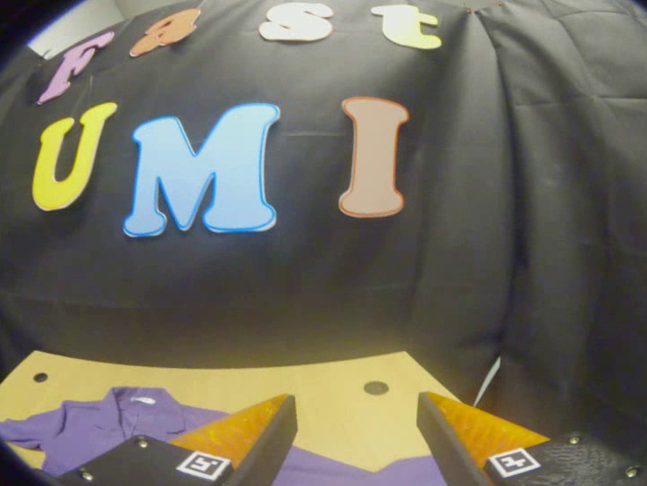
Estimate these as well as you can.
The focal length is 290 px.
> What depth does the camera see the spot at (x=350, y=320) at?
27.5 in
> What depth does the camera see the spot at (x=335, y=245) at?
26.0 in
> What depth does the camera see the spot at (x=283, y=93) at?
23.4 in
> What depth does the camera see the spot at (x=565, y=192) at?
18.0 in
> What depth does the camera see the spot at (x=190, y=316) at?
24.2 in
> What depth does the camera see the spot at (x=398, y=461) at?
13.0 in
